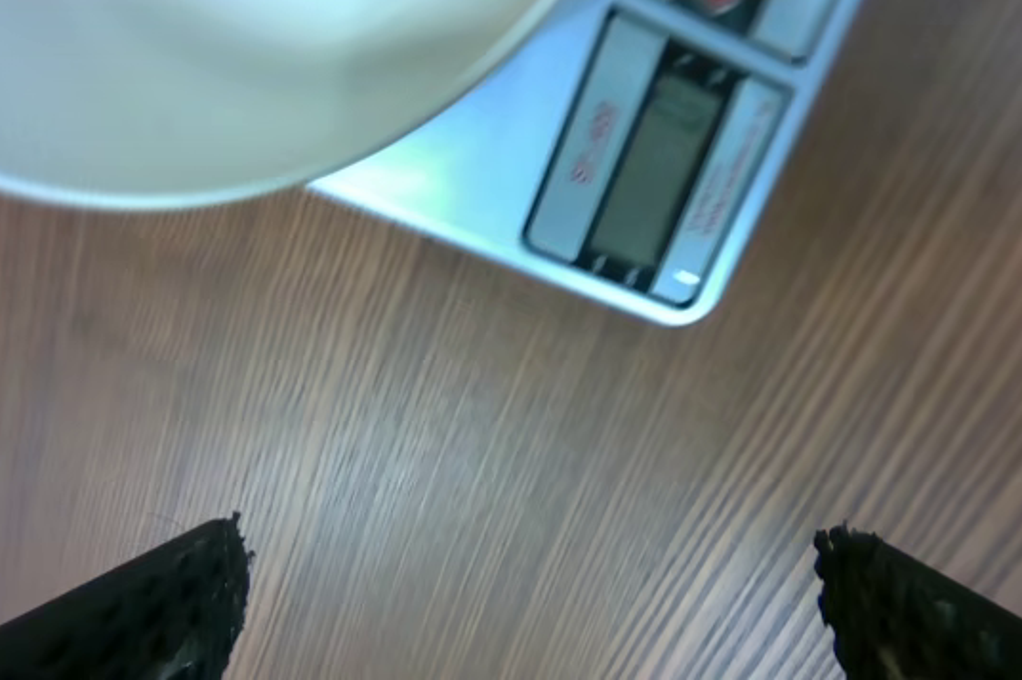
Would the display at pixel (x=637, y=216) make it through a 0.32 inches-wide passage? No
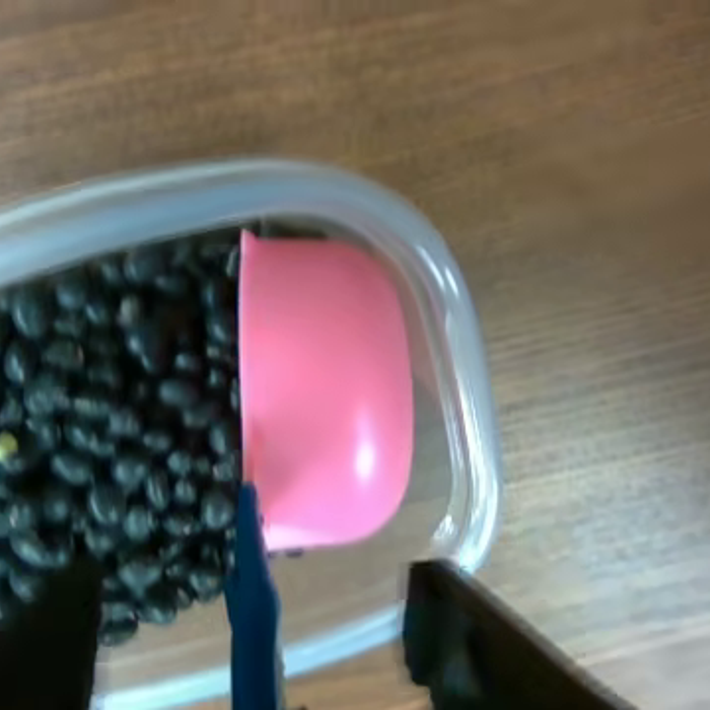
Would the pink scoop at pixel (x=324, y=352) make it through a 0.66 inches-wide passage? No
